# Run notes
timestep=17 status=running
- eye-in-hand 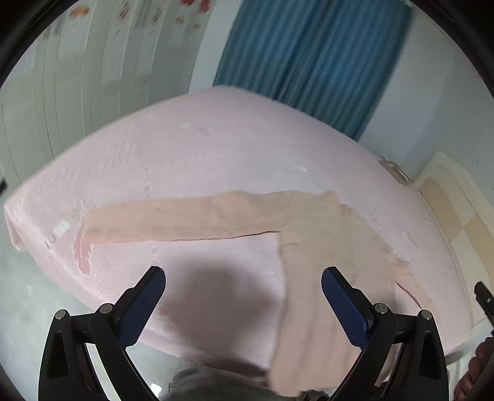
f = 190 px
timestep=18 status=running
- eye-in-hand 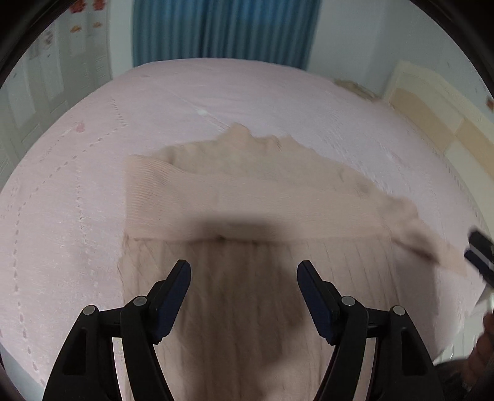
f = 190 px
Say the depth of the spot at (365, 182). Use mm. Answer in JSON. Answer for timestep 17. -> {"estimate_mm": 800}
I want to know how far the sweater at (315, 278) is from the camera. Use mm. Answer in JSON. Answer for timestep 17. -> {"estimate_mm": 329}
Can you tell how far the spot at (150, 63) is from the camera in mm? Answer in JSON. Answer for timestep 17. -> {"estimate_mm": 1175}
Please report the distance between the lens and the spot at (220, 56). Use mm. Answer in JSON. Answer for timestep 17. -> {"estimate_mm": 1742}
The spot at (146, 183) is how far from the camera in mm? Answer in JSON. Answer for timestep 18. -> {"estimate_mm": 241}
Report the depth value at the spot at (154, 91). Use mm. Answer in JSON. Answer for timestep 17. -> {"estimate_mm": 1477}
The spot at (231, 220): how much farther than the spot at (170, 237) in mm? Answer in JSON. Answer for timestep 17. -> {"estimate_mm": 62}
